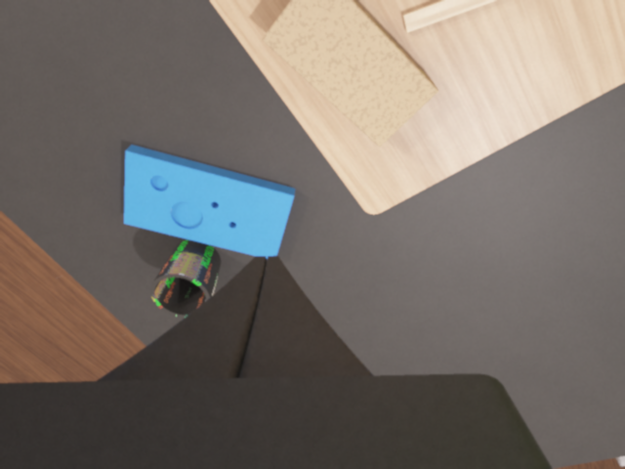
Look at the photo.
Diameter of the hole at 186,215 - 2.6 centimetres
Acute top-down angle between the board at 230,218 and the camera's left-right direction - 15 deg
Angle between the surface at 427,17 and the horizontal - 0 deg
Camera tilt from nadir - 35 deg
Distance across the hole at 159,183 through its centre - 1.4 centimetres
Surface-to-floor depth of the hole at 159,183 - 0.4 centimetres
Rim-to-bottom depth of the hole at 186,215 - 0.3 centimetres
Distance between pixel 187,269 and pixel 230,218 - 5.3 centimetres
